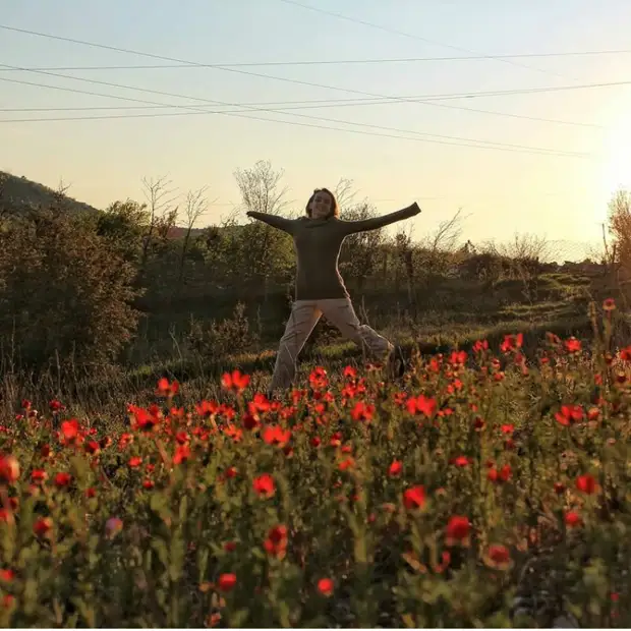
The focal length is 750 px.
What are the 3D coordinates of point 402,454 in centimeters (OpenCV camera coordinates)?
(38, 60, 323)

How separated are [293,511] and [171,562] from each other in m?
0.51

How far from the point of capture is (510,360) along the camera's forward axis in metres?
4.41

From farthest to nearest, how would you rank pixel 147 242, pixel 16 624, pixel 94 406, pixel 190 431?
pixel 147 242, pixel 94 406, pixel 190 431, pixel 16 624

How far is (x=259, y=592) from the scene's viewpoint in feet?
7.18

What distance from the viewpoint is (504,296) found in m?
26.4

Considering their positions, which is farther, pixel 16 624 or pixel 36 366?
pixel 36 366

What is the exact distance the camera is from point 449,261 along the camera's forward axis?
32969 mm

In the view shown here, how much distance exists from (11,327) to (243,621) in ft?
57.0

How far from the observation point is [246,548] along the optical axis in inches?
93.3

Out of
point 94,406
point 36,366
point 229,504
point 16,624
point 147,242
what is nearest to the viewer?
point 16,624

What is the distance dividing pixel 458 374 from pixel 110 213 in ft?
108

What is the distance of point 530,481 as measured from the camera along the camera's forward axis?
289 cm

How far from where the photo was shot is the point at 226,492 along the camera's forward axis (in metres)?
2.76

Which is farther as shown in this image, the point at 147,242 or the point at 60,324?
the point at 147,242

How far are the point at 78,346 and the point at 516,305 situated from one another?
13.3 metres

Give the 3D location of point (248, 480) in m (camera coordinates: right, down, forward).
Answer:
(-0.24, 0.59, 2.66)

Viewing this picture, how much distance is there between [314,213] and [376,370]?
367 centimetres

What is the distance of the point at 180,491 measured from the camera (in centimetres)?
264

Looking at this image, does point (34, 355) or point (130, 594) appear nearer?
point (130, 594)

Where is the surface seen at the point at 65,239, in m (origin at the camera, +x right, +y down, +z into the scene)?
(-6.05, -1.84, 18.09)

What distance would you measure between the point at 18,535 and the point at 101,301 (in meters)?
16.1

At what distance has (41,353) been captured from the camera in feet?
57.5
